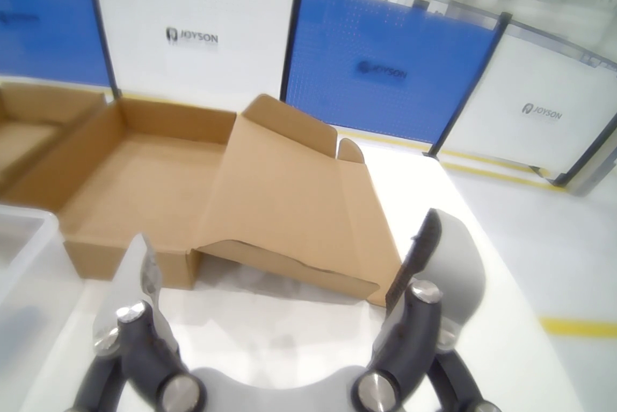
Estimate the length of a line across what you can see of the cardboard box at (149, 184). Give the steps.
Real span ≈ 49.3 cm
Opposite edges: (25, 174), (380, 205)
Apparent span = √((380 − 25)² + (205 − 174)²) = 356 px
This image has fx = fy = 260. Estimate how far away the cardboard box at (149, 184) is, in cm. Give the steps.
Depth = focal length × real span ÷ apparent span = 260 × 49.3 ÷ 356 = 36.0 cm
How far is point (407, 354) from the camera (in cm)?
6.5
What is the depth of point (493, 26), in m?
1.778
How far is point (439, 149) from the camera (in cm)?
249.1
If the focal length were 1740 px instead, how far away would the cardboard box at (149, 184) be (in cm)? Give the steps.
Depth = focal length × real span ÷ apparent span = 1740 × 49.3 ÷ 356 = 241.0 cm
